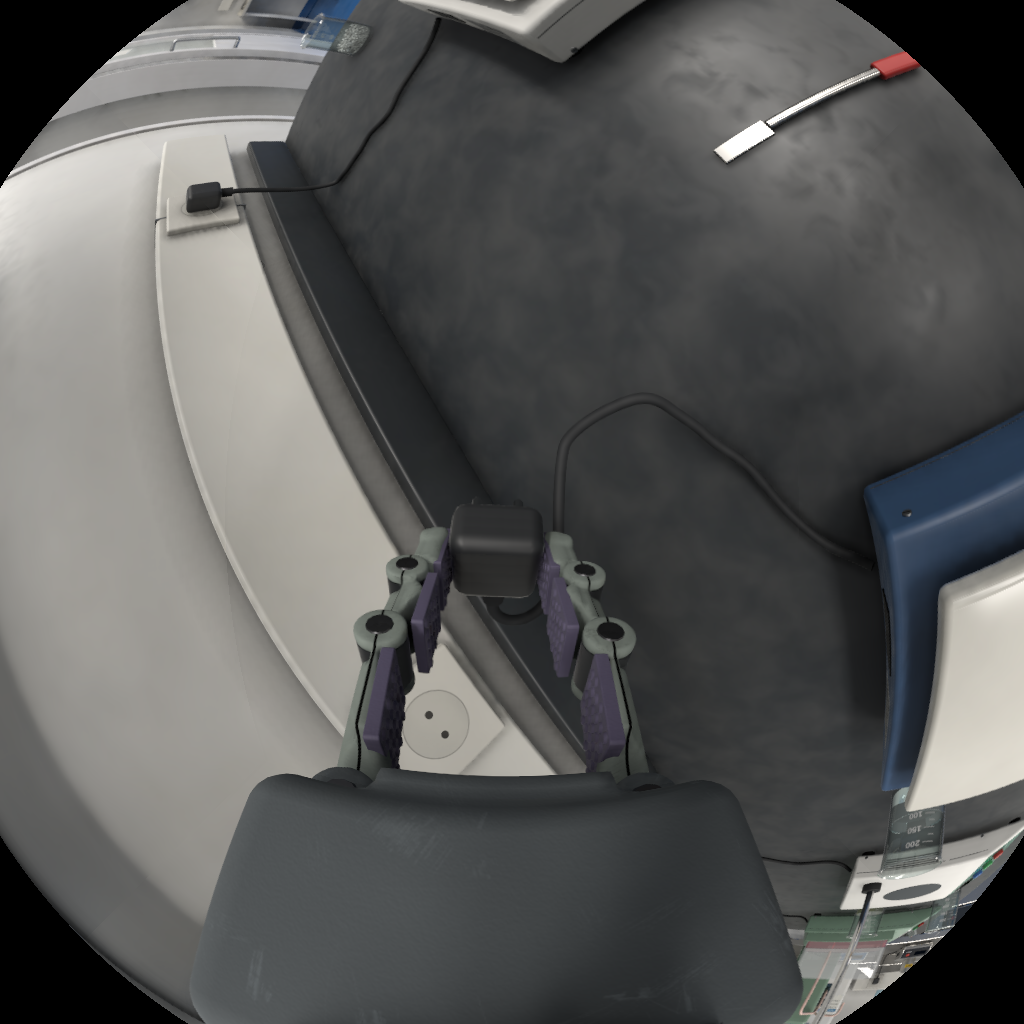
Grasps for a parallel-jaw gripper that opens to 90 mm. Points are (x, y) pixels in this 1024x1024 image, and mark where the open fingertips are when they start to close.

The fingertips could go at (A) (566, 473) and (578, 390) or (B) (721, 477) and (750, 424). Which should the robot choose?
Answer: B

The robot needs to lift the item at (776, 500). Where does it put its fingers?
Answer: [[721, 469], [735, 421]]

